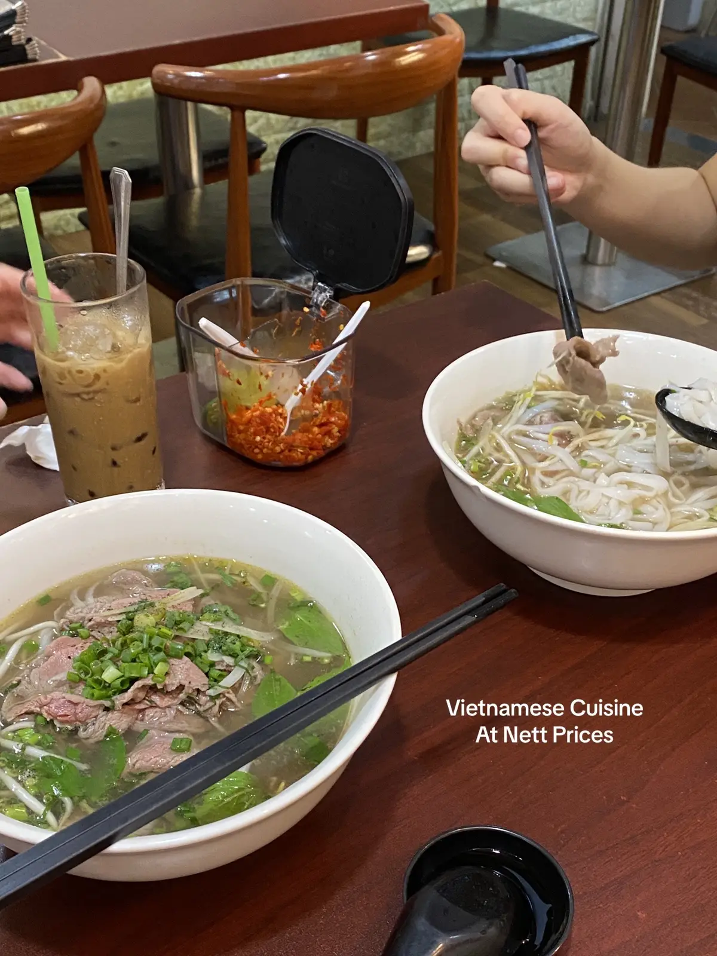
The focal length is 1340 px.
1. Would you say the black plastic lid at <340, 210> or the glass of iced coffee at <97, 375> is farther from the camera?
black plastic lid
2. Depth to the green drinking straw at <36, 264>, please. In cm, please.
74.1
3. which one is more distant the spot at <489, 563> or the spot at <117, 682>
spot at <489, 563>
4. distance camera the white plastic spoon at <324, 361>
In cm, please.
85.9
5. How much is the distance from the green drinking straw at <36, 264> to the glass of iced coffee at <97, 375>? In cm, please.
7.1
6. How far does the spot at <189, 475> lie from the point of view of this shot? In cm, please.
84.9
